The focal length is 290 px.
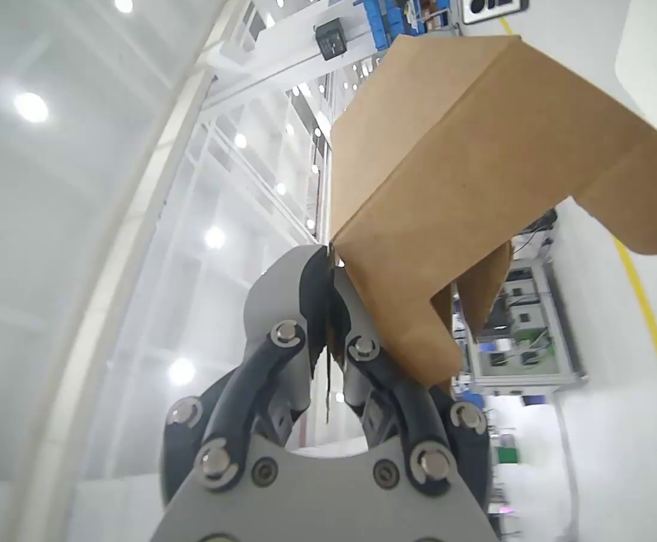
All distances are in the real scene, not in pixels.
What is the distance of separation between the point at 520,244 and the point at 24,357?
689.4cm

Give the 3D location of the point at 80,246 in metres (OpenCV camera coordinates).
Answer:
(-4.356, -0.428, 4.803)

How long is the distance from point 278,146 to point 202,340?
6.116m

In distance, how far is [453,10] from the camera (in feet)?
16.131

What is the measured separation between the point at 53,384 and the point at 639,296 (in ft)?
21.645

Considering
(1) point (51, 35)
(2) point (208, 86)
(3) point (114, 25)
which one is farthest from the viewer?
(2) point (208, 86)

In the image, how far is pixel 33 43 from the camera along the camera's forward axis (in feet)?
13.060

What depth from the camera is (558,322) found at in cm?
249.3

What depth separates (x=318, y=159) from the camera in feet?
32.547

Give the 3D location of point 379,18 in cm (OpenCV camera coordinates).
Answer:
(102.1, -509.5, 555.8)

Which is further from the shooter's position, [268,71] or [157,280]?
[268,71]

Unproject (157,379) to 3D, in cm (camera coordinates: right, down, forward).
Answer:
(-317.7, 202.6, 518.3)

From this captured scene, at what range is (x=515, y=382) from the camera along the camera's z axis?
2494mm

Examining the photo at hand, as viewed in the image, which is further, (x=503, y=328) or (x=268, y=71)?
(x=268, y=71)

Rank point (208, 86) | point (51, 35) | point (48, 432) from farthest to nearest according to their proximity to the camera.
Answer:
1. point (208, 86)
2. point (51, 35)
3. point (48, 432)

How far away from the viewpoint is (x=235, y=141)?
7674mm

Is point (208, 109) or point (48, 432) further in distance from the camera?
point (208, 109)

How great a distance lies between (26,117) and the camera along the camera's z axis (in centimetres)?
404.7

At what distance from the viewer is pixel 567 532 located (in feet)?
9.617

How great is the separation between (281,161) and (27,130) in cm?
614.4

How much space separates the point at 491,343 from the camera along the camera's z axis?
3.311 metres

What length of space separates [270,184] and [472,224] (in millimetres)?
9077

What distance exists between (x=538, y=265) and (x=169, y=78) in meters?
7.767
